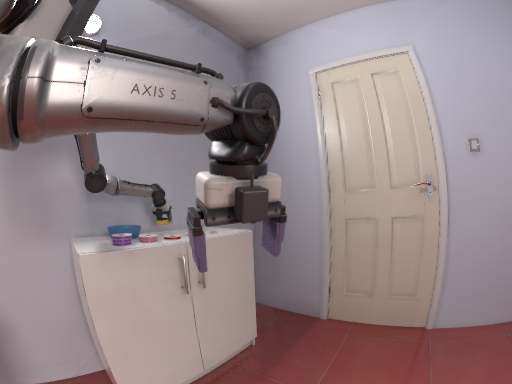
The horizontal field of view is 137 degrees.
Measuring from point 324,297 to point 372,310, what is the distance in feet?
1.29

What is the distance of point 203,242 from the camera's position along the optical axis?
0.768 feet

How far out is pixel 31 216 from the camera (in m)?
0.59

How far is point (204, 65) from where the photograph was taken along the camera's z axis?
4.967 ft

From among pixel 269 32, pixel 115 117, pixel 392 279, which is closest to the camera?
pixel 115 117

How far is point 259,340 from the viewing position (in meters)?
1.23

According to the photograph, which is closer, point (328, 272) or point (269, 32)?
point (328, 272)

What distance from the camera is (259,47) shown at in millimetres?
1908

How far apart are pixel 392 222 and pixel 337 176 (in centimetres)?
50.9

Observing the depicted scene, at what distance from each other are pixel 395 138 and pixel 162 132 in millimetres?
1479

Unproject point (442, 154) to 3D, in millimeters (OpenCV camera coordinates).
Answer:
(1179, -237, 983)

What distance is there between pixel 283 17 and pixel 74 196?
2.09m

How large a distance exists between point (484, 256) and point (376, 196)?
92.2cm

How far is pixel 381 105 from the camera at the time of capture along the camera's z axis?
125.2 cm

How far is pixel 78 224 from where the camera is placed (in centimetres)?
79.7

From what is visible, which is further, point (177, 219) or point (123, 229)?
point (177, 219)

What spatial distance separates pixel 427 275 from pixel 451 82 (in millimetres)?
1321

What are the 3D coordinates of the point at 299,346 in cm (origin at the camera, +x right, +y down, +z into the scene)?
(28.3, 100.4, 112.5)

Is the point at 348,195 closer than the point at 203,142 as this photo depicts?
Yes

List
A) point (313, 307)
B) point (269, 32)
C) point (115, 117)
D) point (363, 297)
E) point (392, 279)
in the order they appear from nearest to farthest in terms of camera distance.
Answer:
point (115, 117)
point (392, 279)
point (363, 297)
point (313, 307)
point (269, 32)

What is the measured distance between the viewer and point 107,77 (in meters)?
0.10

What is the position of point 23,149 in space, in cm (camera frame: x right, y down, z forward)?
(-108.4, -19.8, 56.0)

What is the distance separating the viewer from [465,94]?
0.84 metres
